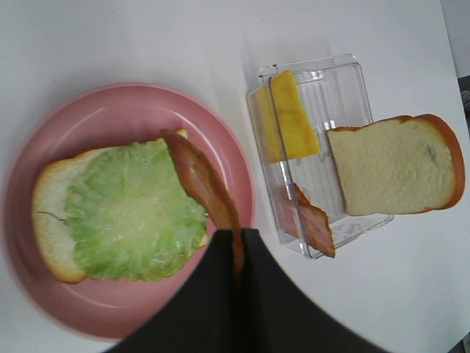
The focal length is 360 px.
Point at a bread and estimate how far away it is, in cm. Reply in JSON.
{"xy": [400, 163], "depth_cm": 37.2}
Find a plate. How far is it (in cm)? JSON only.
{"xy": [116, 114], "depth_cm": 31.6}
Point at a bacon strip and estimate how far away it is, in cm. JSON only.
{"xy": [313, 217], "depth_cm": 32.8}
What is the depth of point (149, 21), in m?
0.346
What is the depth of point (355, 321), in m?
0.446
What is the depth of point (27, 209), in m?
0.274
